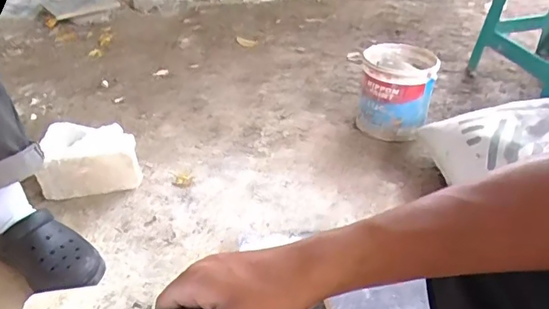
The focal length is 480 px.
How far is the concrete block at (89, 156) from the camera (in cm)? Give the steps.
Edges: (35, 174), (143, 174)
Physical size ≈ 23.8 cm
Apparent size = 143 − 35 = 108 px
Distance = focal length × physical size ÷ apparent size = 480 × 23.8 ÷ 108 = 105.8 cm
